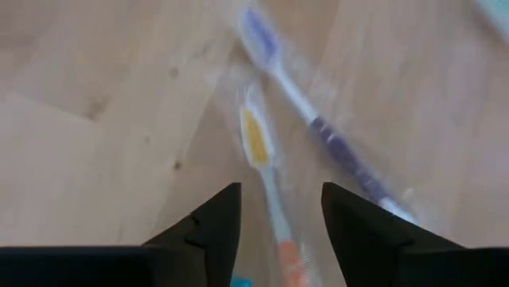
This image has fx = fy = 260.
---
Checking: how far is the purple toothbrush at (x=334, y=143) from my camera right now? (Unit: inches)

approximately 5.0 inches

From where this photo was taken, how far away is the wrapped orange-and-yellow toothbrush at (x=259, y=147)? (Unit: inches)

approximately 5.1 inches

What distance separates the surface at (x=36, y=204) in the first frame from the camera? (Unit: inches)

approximately 4.5 inches

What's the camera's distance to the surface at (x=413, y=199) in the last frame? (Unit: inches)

approximately 5.1 inches

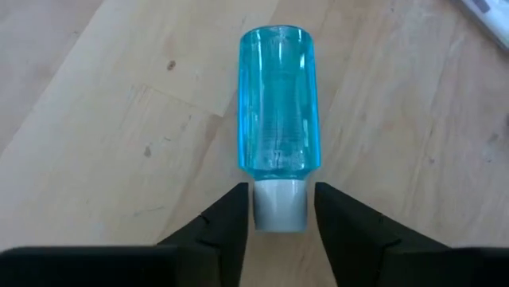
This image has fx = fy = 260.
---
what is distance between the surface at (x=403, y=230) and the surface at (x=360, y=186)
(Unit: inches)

approximately 2.3 inches

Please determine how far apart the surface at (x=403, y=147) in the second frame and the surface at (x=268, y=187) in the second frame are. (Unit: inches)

approximately 2.9 inches

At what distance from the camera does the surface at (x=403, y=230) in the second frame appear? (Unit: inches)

approximately 2.6 inches

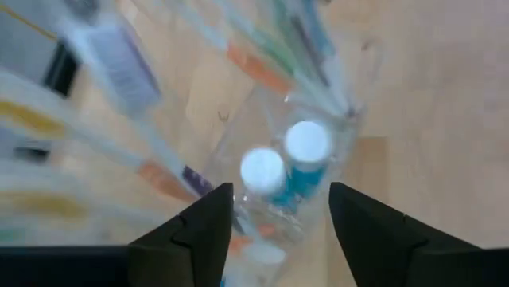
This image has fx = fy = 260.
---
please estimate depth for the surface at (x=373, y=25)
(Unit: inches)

approximately 9.6 inches

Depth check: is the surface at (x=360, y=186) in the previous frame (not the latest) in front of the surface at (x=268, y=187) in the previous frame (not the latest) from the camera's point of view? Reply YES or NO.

NO

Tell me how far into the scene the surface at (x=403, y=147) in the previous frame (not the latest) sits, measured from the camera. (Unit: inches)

approximately 5.0 inches

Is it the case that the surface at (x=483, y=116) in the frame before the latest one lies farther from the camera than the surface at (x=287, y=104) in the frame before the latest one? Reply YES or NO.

YES

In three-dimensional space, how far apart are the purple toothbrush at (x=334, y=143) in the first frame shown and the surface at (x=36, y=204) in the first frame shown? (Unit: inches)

approximately 5.6 inches

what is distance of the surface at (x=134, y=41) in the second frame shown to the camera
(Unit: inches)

approximately 5.6 inches

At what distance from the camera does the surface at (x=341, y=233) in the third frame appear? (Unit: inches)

approximately 3.7 inches

